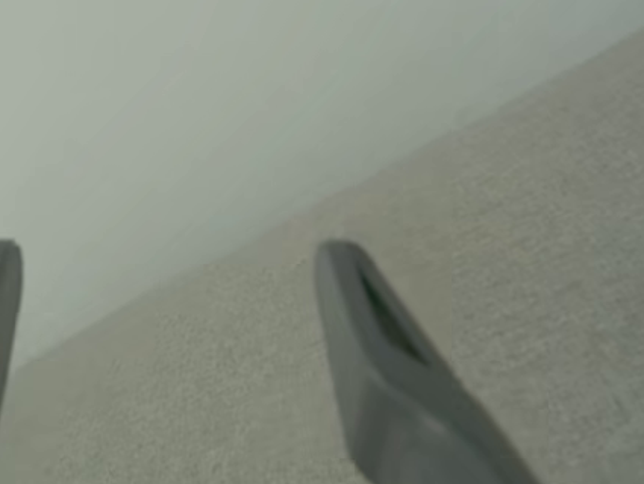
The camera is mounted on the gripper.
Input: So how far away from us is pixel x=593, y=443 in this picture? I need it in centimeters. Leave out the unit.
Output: 24.6
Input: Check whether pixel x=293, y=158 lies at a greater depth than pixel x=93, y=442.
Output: yep
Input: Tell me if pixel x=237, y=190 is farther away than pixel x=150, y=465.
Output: yep
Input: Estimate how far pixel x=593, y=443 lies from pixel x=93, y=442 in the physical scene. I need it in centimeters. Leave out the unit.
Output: 24.9
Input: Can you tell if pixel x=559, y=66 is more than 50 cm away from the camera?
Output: yep
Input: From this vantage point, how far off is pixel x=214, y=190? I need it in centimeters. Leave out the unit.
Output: 67.8
